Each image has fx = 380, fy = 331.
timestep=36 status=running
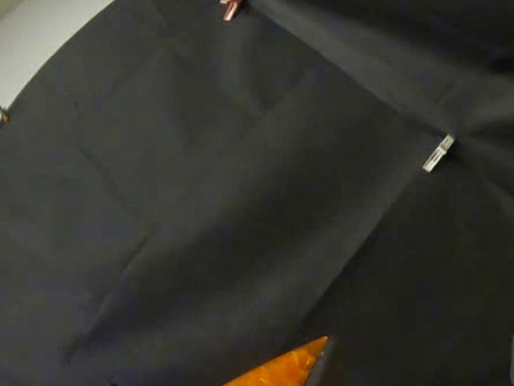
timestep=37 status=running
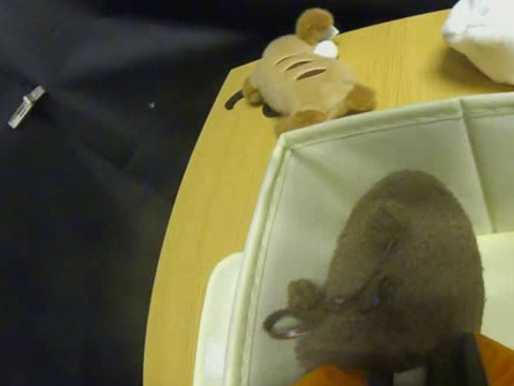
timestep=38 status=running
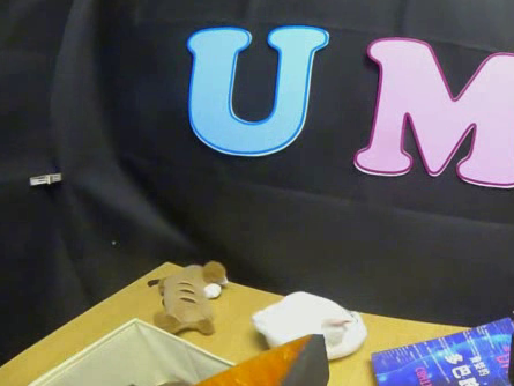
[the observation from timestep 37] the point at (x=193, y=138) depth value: 891 millimetres.
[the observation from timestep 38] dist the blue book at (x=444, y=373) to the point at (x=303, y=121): 604 millimetres.
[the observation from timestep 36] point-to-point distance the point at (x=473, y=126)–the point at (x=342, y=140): 303 millimetres.
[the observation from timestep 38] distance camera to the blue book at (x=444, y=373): 454 millimetres.
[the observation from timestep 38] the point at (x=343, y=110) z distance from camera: 736 millimetres.
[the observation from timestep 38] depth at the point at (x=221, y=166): 890 millimetres.
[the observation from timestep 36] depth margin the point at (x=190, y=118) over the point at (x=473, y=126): 167 millimetres.
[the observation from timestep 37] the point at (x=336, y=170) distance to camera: 219 millimetres.
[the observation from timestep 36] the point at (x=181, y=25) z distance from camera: 1019 millimetres.
